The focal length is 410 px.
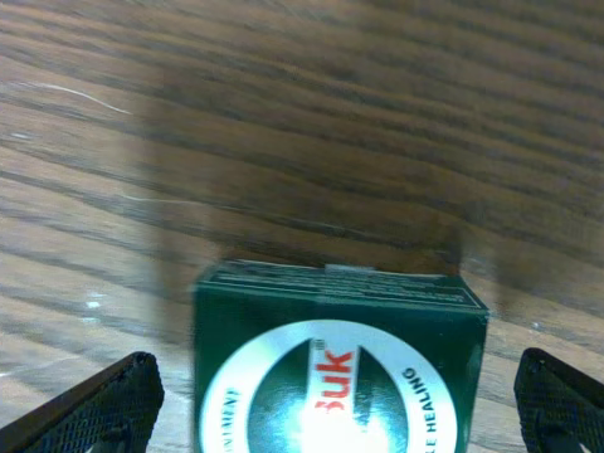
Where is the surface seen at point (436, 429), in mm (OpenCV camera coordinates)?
(29, 44, 86)

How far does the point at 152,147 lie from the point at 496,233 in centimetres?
9.0

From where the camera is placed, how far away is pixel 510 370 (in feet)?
0.359

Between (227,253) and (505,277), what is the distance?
0.073 metres

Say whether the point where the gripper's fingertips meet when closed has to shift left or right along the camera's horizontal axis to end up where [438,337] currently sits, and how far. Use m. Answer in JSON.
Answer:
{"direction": "right", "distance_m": 0.023}

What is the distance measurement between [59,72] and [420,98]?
3.45 inches

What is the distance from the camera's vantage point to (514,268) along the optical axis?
4.07 inches

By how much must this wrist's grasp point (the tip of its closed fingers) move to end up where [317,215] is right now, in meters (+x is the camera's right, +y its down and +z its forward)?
(-0.001, -0.037, 0.010)

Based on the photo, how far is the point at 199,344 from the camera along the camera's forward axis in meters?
0.086

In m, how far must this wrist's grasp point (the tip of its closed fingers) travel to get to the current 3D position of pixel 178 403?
0.051

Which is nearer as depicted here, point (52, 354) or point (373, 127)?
point (373, 127)

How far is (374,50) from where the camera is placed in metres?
0.095

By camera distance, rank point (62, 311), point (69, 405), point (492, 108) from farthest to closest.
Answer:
point (62, 311) → point (492, 108) → point (69, 405)

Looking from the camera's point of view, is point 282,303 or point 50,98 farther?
point 50,98

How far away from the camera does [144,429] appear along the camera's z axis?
0.091 metres

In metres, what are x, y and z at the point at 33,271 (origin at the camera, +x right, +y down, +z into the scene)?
(-0.072, 0.012, 0.115)

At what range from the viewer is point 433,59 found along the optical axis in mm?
94

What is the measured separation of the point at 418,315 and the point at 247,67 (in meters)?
0.069

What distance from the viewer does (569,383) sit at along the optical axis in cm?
7.2

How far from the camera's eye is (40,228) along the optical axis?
0.112 metres

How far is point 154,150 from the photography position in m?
0.105

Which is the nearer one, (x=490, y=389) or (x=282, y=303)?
(x=282, y=303)

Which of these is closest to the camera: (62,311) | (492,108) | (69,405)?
(69,405)

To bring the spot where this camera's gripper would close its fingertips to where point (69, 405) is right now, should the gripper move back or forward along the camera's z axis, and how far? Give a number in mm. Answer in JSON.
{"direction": "back", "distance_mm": 26}

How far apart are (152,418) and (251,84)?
8.1 centimetres

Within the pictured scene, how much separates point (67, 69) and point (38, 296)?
6.1 centimetres

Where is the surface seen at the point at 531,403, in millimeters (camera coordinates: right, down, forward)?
(50, 39, 85)
